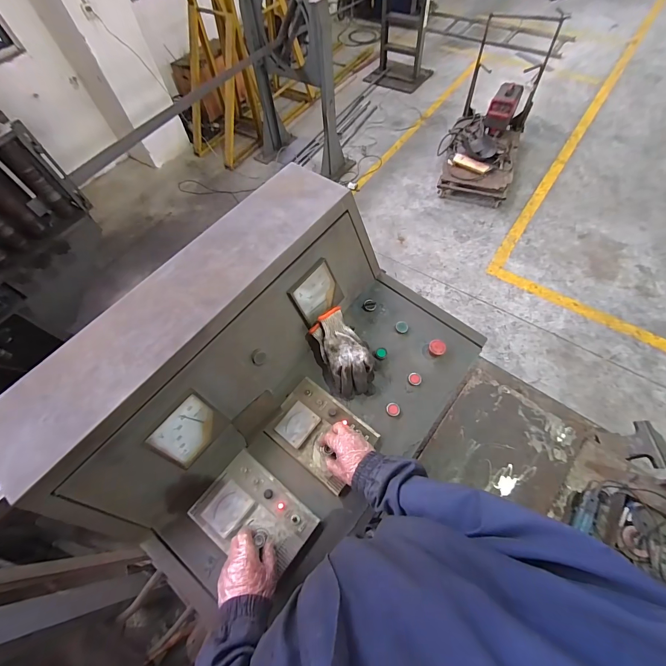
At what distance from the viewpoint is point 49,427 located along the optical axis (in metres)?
0.46

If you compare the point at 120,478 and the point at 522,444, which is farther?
the point at 522,444

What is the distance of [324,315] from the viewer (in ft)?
2.37

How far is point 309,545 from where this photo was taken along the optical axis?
0.60 metres

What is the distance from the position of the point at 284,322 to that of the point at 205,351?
181 mm

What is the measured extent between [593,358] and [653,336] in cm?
38.2

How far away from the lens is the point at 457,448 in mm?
1392

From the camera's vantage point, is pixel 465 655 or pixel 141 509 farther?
pixel 141 509

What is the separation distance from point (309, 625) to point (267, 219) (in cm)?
66.0

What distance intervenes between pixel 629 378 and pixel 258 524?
2449 mm

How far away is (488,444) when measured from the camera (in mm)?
1418

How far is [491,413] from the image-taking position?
58.57 inches

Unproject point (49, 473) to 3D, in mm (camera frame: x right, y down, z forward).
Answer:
(-387, 191, 436)

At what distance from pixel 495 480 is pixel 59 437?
1459 mm

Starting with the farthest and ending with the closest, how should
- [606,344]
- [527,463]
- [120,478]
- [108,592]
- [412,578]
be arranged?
[606,344] → [527,463] → [108,592] → [120,478] → [412,578]

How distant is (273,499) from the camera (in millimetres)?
615

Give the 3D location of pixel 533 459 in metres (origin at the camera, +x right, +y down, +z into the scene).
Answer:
(0.836, 0.527, 1.377)

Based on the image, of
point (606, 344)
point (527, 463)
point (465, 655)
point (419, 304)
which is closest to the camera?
point (465, 655)

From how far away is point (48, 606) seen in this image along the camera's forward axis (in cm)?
81.4

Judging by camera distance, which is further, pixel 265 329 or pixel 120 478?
pixel 265 329

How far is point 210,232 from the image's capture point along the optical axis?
0.66 meters

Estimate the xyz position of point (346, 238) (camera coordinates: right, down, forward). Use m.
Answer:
(0.029, -0.225, 0.771)

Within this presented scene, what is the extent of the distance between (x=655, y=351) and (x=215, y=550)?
8.827 ft
